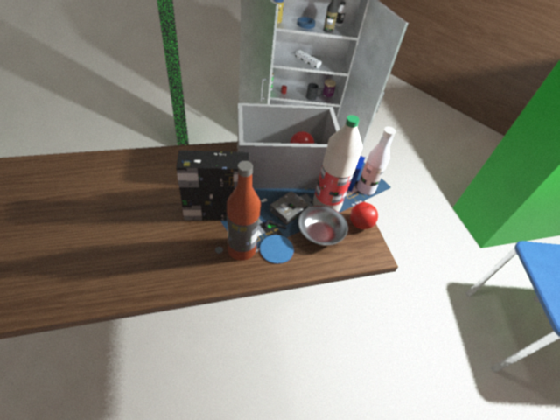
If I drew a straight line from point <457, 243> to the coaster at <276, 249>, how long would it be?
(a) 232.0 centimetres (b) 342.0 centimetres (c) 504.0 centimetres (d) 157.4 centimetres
(d)

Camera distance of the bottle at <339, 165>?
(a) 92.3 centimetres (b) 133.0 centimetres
(a)

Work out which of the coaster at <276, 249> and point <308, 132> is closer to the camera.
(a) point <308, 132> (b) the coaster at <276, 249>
(b)

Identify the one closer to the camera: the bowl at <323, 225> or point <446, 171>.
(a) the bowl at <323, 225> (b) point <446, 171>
(a)

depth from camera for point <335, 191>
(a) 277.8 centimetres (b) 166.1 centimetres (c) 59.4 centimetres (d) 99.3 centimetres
(d)

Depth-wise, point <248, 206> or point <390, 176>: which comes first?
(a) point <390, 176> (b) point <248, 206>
(b)

